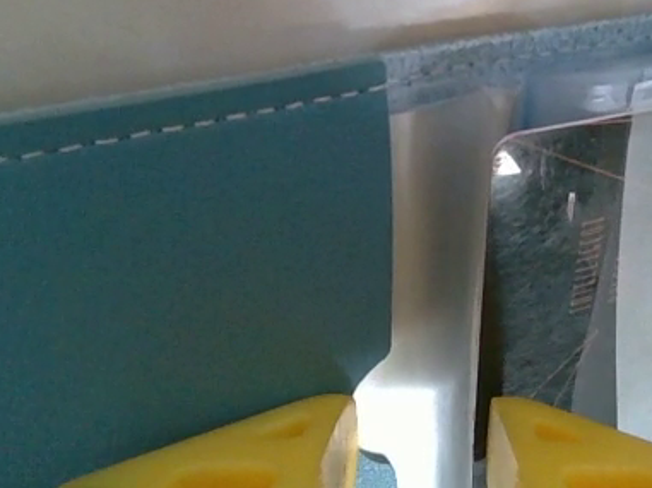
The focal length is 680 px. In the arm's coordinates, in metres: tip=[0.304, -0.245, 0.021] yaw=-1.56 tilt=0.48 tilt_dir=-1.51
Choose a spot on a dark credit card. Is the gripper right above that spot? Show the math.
Dark credit card: pixel (553, 261)
Where the gripper would land: (406, 409)
Gap right in the image ≈ 0.019 m
Gap up in the image ≈ 0.022 m
Image right, in the arm's axes = (cos(yaw), sin(yaw)) = (cos(-1.56), sin(-1.56)) = (0.011, -1.000)
Image up, in the arm's axes = (-sin(yaw), cos(yaw)) = (1.000, 0.011)
Move = gap right × image right + gap up × image up = 0.019 × (0.011, -1.000) + 0.022 × (1.000, 0.011) = (0.022, -0.019) m
New position = tip + move = (0.304, -0.245) + (0.022, -0.019) = (0.326, -0.264) m
Distance to move = √(0.022² + (-0.019)²) = 0.029 m
Lined up (within 0.02 m)? 0.029 ≥ 0.02, so no
